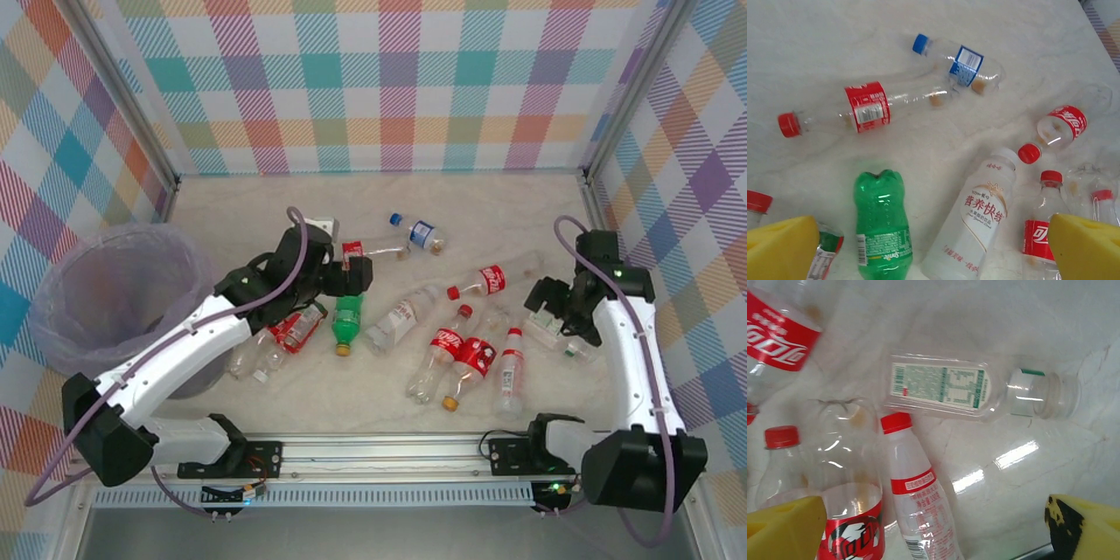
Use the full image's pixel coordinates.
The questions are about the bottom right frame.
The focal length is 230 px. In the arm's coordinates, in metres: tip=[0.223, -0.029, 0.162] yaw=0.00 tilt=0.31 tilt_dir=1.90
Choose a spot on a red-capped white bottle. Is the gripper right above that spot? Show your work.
Red-capped white bottle: pixel (919, 495)
Spot straight below the gripper: (948, 430)
Offset right in the image ≈ -0.025 m
Offset up in the image ≈ -0.052 m
Image right, in the arm's axes = (cos(yaw), sin(yaw)) = (cos(0.00), sin(0.00)) = (1.000, 0.000)
Image up, in the arm's axes = (-sin(yaw), cos(yaw)) = (0.000, 1.000)
Move = offset right × image right + offset up × image up = -0.025 × (1.000, 0.000) + (-0.052) × (0.000, 1.000) = (-0.025, -0.052) m
Goal = tip + move = (0.223, -0.029) + (-0.025, -0.052) = (0.198, -0.081) m
Distance to move = √((-0.025)² + (-0.052)²) = 0.058 m
Lined up (within 0.02 m)? 0.058 ≥ 0.02, so no
